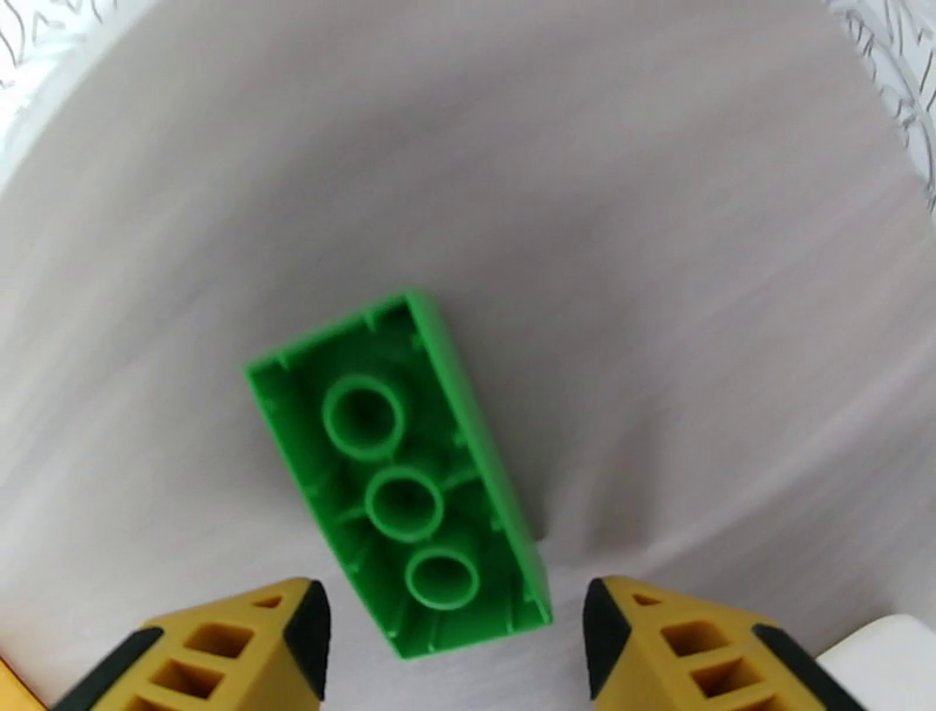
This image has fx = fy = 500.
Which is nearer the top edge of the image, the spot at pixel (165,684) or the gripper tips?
The gripper tips are nearer the top of the image than the spot at pixel (165,684).

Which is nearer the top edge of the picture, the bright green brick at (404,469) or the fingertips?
The bright green brick at (404,469) is closer to the top edge than the fingertips.

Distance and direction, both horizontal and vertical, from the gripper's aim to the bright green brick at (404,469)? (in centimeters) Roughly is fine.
Needs 1 cm left and 3 cm up to point at the bright green brick at (404,469).

